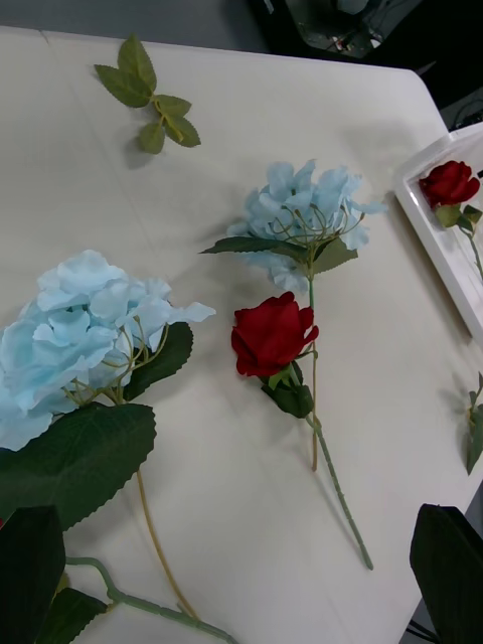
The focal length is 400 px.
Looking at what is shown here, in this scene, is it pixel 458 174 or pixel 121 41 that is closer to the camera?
pixel 121 41

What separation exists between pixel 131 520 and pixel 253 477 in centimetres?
11.9

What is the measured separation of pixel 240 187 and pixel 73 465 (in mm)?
366

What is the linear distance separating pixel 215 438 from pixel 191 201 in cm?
24.6

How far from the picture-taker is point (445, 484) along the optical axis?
53.8 centimetres

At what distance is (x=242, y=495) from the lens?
0.360 meters

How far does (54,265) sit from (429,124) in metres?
0.888

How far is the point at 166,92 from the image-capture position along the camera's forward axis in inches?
17.69

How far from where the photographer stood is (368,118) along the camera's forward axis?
71.5cm

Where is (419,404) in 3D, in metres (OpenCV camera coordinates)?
(0.255, 0.116, 0.556)

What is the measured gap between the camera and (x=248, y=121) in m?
0.516

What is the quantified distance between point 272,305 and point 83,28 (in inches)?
61.38

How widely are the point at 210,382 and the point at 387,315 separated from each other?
320 mm

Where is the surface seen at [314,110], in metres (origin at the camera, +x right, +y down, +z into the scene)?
(0.118, -0.335, 0.618)

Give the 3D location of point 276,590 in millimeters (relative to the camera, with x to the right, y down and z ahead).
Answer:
(33, 243, 353)

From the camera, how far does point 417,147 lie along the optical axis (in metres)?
0.798

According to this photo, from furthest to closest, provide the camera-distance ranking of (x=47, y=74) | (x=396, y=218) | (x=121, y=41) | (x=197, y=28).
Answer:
(x=197, y=28)
(x=396, y=218)
(x=121, y=41)
(x=47, y=74)

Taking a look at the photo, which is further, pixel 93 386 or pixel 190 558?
pixel 190 558

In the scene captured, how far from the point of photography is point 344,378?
18.99 inches

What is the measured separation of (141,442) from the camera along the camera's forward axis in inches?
9.13

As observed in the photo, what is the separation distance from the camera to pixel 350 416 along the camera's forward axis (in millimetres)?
470

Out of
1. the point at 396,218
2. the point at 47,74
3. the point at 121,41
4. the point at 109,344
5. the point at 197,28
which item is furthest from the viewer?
the point at 197,28

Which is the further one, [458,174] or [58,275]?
[458,174]
